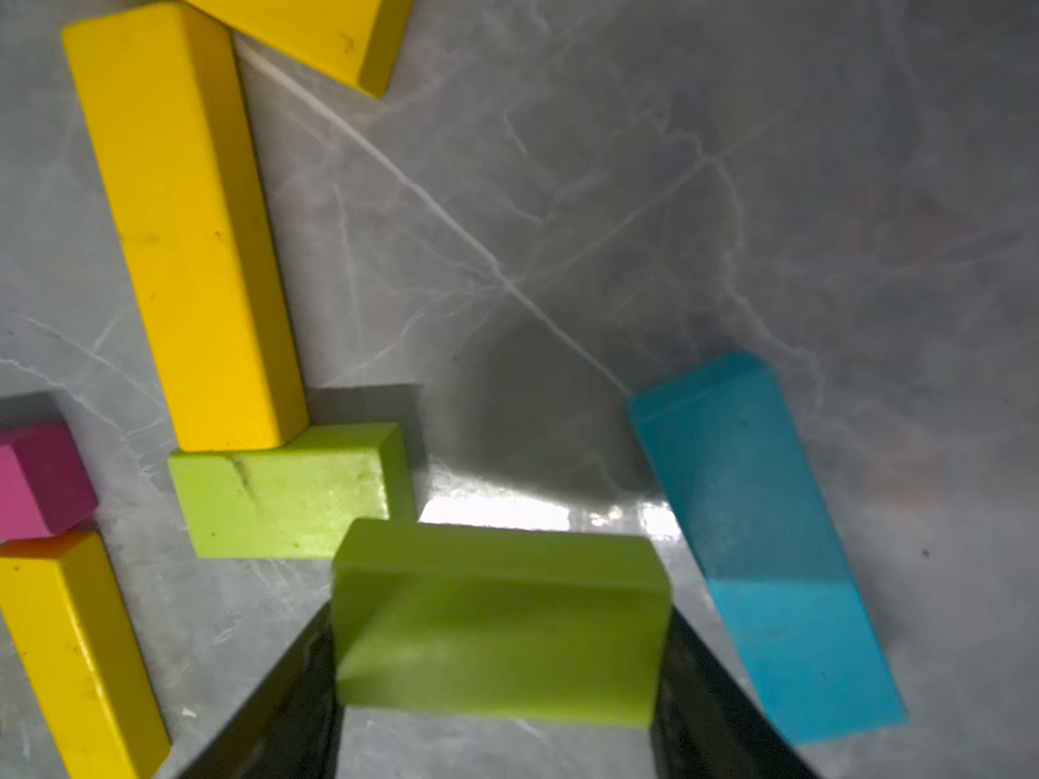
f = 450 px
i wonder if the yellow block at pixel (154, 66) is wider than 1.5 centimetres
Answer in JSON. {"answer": true}
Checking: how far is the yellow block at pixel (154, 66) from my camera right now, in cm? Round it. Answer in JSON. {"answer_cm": 9}
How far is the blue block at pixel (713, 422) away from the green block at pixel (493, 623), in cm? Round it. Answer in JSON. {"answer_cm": 6}
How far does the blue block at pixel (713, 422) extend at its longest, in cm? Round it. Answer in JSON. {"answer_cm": 9}
